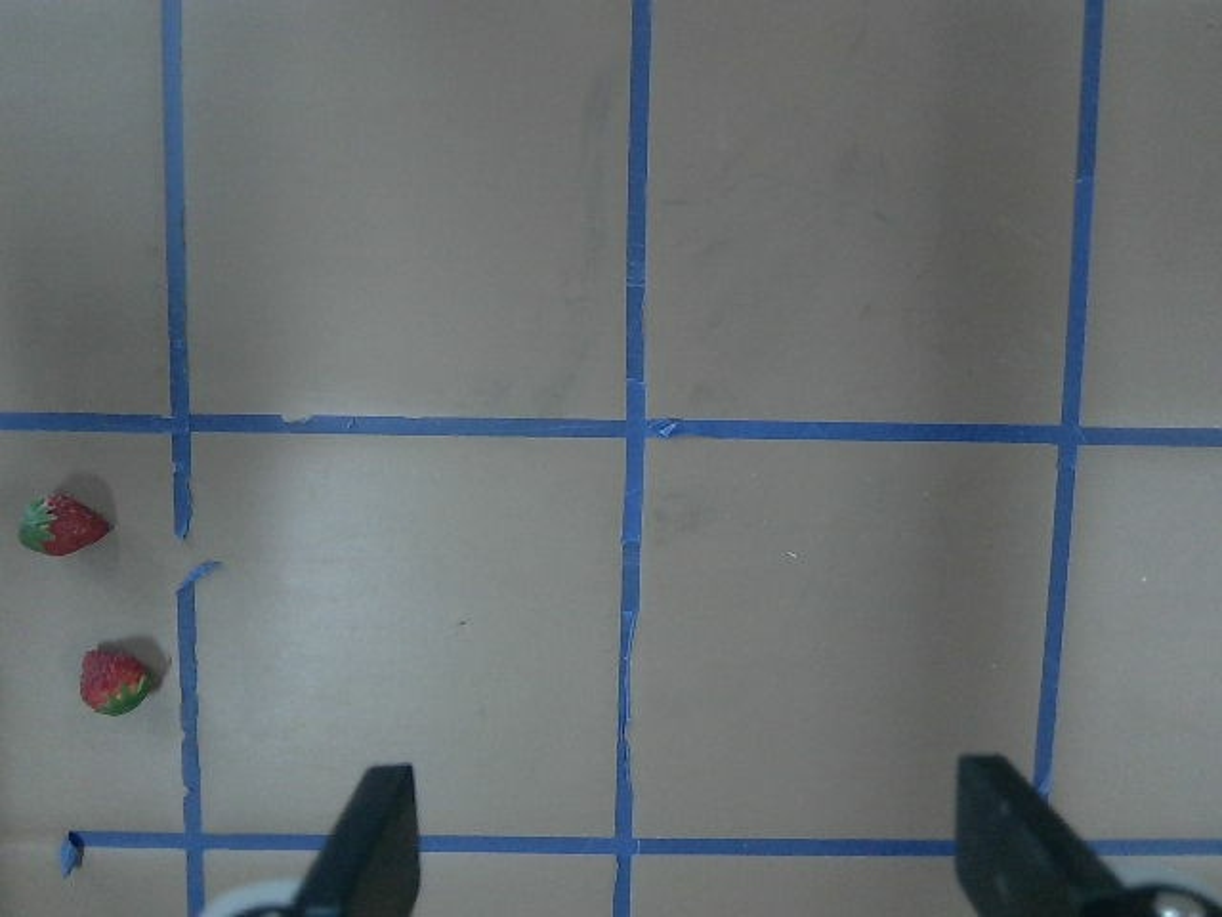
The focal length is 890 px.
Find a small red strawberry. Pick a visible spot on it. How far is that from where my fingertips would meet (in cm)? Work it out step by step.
Where the fingertips would meet: pixel (681, 780), depth: about 16.0 cm
Small red strawberry: pixel (62, 526), depth: about 45.5 cm
Forward = object depth - fingertip depth = 45.5 - 16.0 = 29.5 cm
Right of the fingertips: about -29.6 cm
Down from the fingertips: about -2.4 cm
Total distance = sqrt(forward^2 + right^2 + down^2) = sqrt(29.5^2 + (-29.6)^2 + (-2.4)^2) = 41.9 cm
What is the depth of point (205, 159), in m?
0.463
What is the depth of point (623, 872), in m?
0.506
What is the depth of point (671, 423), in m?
0.480
